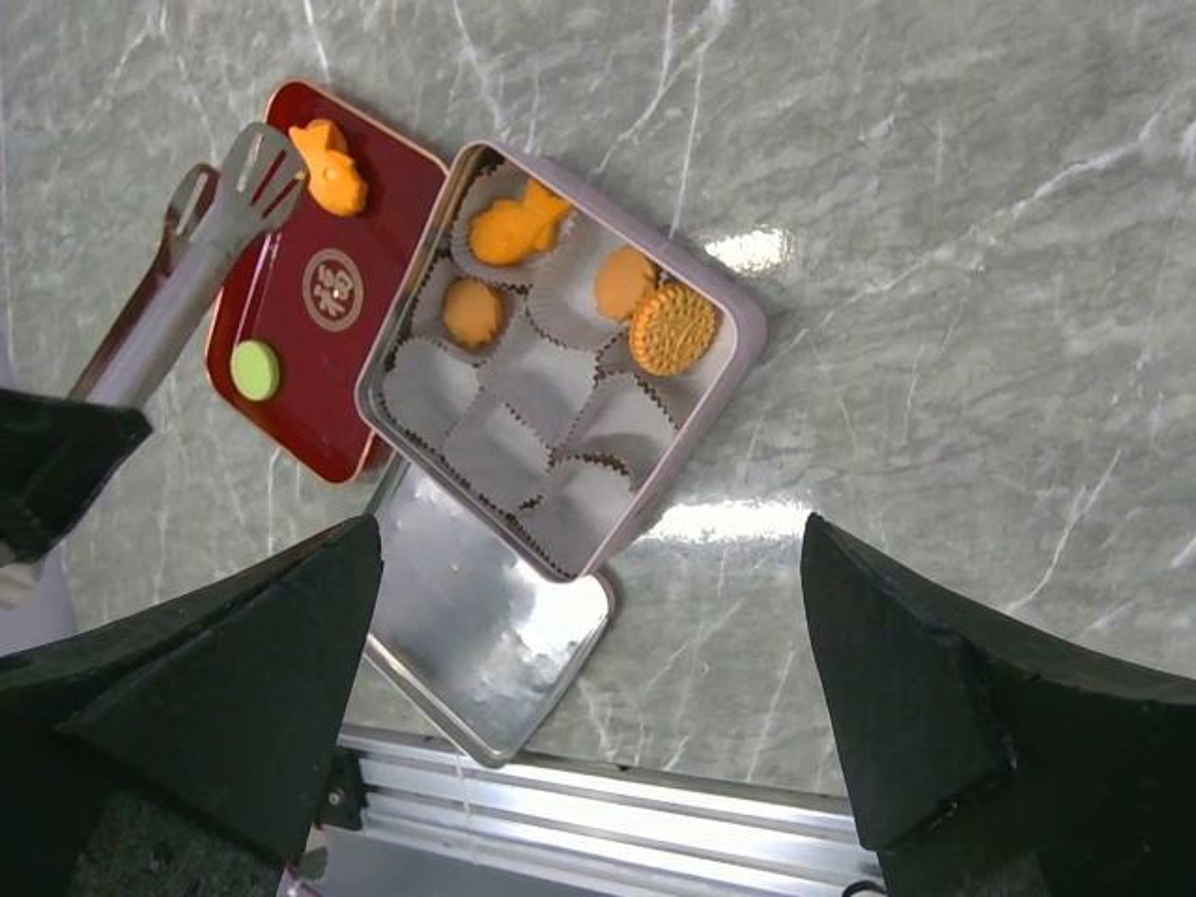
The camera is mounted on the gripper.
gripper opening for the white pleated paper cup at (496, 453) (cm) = 6.4
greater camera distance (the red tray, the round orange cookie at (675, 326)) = red tray
